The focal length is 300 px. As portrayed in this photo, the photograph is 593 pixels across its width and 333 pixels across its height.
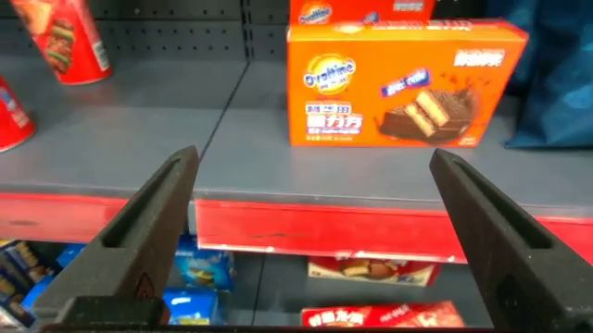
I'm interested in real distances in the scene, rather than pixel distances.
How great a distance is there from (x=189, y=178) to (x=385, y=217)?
0.17 meters

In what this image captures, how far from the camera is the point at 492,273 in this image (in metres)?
0.08

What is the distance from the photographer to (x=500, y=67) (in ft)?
0.78

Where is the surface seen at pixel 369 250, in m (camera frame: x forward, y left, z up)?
(0.244, -0.060, -0.068)

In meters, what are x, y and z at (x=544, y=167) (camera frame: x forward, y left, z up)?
(0.264, -0.219, -0.002)

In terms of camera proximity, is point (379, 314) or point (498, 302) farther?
point (379, 314)

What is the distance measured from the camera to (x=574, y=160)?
0.890 ft

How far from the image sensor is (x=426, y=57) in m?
0.24

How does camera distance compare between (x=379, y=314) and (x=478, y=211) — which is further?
(x=379, y=314)

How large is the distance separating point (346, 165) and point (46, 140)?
30.2 centimetres

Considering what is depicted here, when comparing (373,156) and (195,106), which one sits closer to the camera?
(373,156)

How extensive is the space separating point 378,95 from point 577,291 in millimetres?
216

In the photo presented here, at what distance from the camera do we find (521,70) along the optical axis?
0.34 metres

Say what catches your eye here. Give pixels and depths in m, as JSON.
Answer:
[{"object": "orange box", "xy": [398, 83], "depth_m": 0.254}]

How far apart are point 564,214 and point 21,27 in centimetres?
71.3

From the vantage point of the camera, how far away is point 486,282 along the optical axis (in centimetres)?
8.7

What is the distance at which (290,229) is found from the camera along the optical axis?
0.792 feet

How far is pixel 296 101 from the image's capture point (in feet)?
0.88
